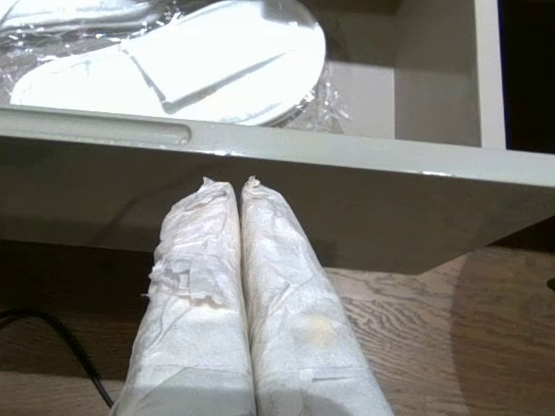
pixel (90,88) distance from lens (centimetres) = 49.9
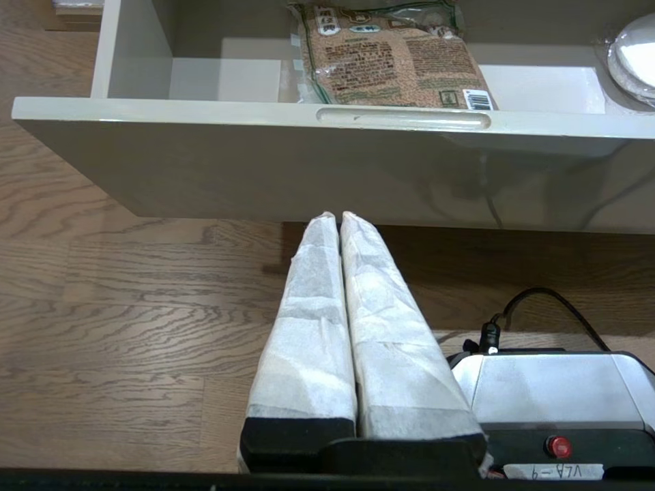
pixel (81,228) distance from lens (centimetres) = 91.5
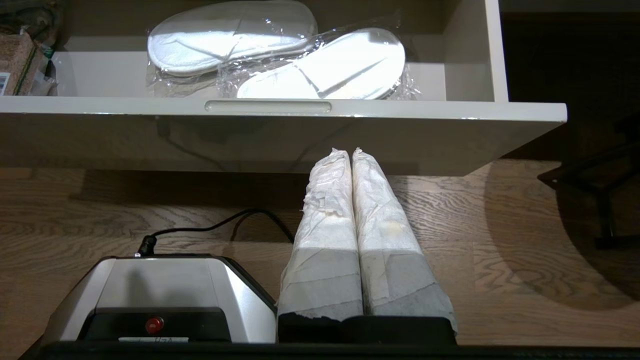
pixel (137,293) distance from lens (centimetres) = 61.6
